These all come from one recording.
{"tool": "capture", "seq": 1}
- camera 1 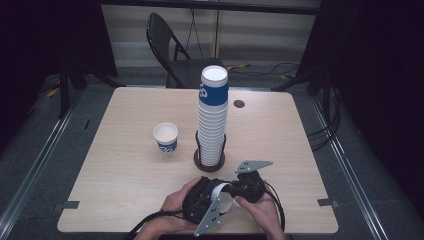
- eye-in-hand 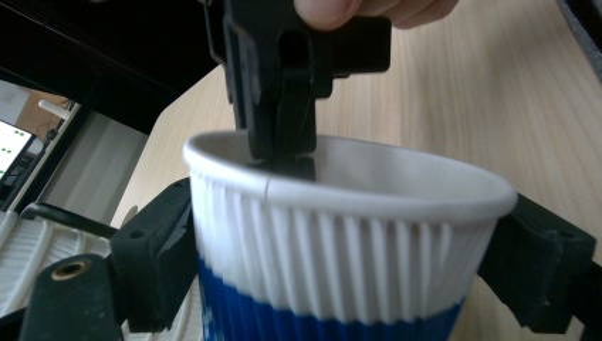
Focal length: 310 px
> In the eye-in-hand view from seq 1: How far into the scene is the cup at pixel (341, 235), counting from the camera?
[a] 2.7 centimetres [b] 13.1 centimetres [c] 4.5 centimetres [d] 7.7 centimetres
c
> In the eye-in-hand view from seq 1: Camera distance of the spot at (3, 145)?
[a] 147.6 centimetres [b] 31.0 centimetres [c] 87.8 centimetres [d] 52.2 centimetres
a
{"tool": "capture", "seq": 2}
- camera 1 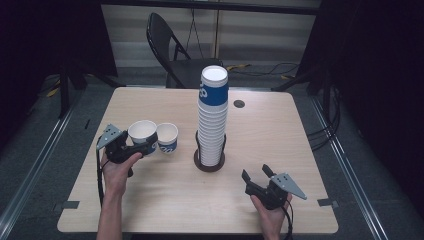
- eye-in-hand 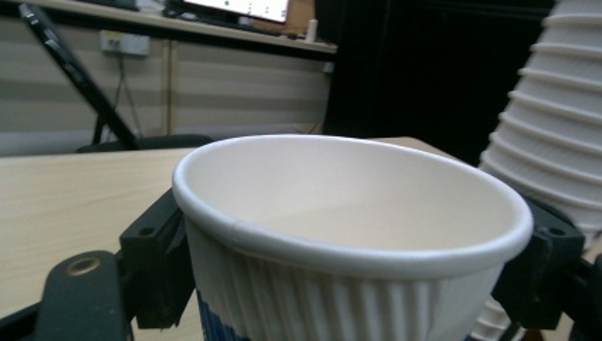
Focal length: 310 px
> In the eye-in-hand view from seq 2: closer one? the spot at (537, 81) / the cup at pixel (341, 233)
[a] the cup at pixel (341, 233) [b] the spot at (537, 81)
a
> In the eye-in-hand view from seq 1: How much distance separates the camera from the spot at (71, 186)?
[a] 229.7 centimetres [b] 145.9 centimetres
b
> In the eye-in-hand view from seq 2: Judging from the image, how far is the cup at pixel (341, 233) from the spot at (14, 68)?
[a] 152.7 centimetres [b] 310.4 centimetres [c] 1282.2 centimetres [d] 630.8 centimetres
a
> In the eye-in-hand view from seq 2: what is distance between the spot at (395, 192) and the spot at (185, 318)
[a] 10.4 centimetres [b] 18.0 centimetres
b
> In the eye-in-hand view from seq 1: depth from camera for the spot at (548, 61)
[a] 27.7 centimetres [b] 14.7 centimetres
b
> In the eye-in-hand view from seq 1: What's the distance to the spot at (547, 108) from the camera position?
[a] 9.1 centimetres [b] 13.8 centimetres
b
